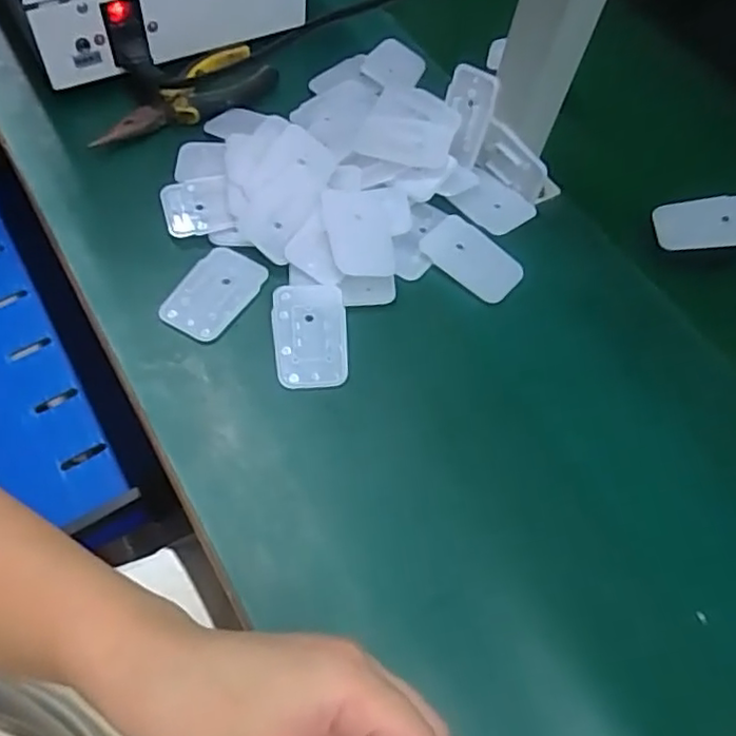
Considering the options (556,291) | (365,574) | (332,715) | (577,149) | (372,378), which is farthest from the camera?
(577,149)

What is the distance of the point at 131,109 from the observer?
1.584 feet

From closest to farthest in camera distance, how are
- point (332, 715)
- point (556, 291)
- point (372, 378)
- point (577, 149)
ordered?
1. point (332, 715)
2. point (372, 378)
3. point (556, 291)
4. point (577, 149)

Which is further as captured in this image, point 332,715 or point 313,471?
point 313,471

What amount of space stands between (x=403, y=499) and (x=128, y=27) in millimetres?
389

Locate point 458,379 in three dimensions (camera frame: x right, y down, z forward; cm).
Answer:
(5.7, 0.7, 41.0)

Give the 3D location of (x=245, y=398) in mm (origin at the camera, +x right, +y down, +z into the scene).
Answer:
(-73, 18, 388)

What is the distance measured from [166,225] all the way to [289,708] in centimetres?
32.5

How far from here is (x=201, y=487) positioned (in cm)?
35.7

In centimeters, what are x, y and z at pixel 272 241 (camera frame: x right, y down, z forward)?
(-6.3, -8.3, 43.1)

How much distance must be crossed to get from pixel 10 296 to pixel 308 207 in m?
0.46

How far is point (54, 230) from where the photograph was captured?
1.457ft

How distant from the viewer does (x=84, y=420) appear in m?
0.67

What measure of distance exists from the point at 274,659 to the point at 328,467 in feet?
0.52

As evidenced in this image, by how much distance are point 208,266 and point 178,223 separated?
0.125ft

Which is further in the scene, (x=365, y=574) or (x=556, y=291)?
(x=556, y=291)

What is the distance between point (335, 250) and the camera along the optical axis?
0.43m

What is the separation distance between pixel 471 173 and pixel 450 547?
0.27 meters

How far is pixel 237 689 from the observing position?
21.3 cm

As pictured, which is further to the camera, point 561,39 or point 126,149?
point 126,149

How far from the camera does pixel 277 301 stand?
0.41m

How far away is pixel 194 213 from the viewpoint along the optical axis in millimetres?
441

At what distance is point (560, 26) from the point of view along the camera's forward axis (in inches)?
15.78
